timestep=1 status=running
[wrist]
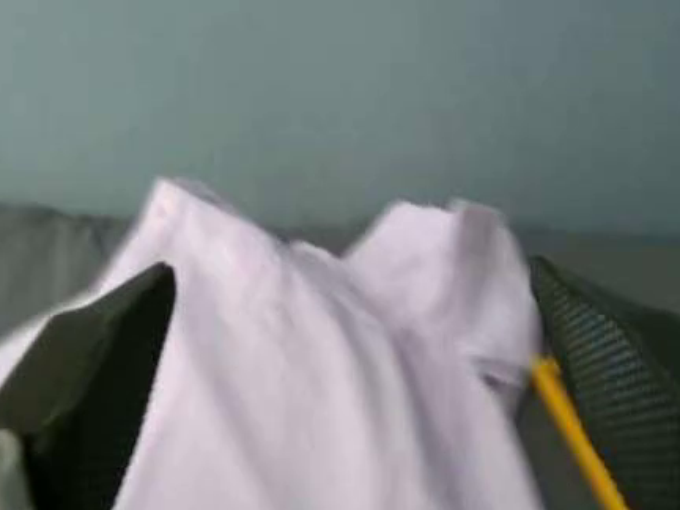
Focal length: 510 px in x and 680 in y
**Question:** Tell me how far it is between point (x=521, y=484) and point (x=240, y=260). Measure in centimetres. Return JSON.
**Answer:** {"result_cm": 25.0}

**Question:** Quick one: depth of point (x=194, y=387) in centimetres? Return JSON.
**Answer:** {"result_cm": 36.6}

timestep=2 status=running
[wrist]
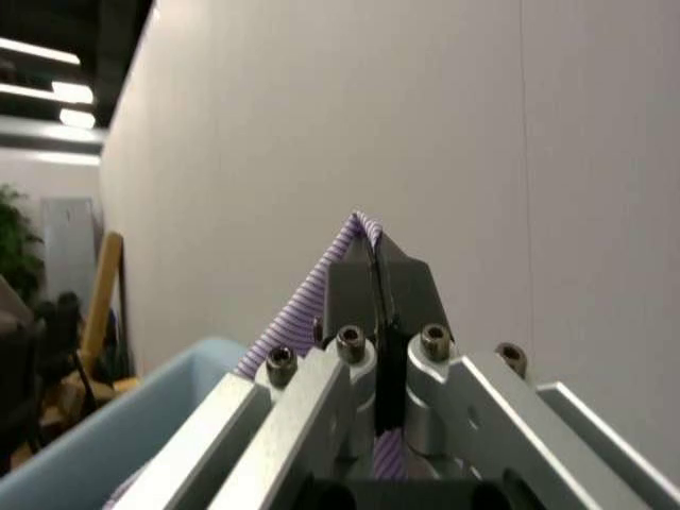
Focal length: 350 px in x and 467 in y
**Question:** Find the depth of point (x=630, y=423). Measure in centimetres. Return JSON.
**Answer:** {"result_cm": 33.9}

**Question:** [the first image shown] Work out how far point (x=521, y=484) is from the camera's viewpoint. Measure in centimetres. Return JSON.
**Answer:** {"result_cm": 31.6}

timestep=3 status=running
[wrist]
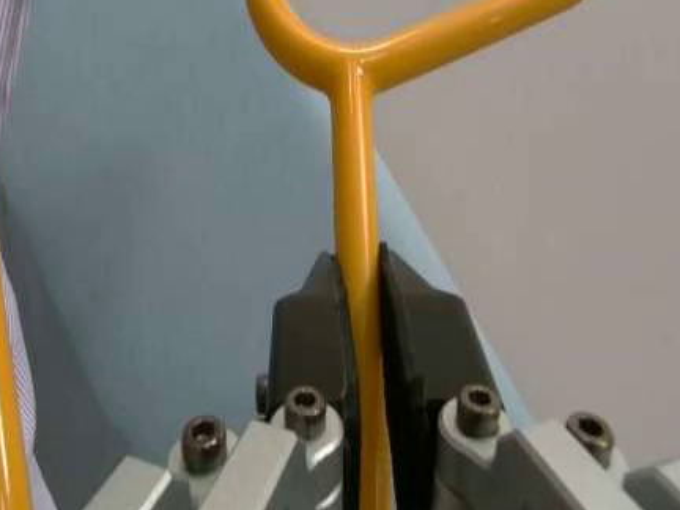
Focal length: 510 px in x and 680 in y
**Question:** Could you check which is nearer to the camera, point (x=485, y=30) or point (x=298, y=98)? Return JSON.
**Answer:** {"result": "point (x=485, y=30)"}

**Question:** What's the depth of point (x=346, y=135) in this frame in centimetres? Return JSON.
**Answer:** {"result_cm": 14.4}

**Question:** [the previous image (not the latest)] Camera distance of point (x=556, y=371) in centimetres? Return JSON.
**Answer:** {"result_cm": 38.4}

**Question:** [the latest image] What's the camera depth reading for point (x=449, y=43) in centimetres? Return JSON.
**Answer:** {"result_cm": 15.5}

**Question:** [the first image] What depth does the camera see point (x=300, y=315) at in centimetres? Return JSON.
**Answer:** {"result_cm": 39.2}

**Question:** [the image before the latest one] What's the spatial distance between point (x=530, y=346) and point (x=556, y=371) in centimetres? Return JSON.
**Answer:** {"result_cm": 3.1}

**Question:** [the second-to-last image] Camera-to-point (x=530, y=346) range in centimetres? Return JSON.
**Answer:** {"result_cm": 40.3}

